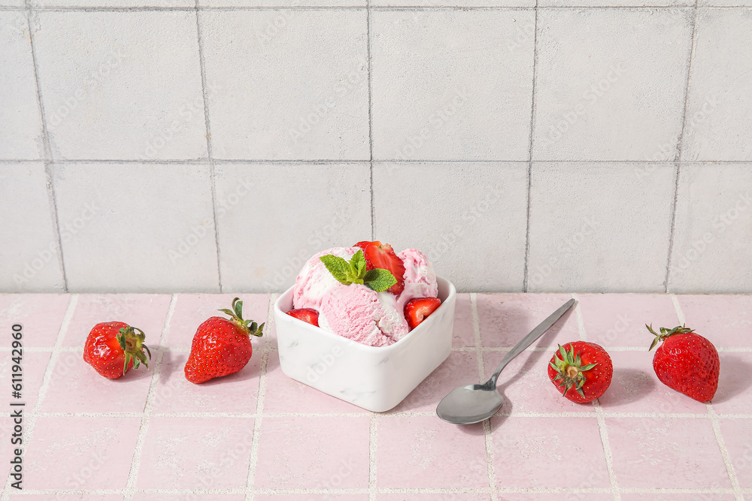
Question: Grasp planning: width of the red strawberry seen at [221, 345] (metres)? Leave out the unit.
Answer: 0.038

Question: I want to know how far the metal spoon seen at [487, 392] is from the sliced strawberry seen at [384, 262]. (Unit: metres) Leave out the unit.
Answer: 0.104

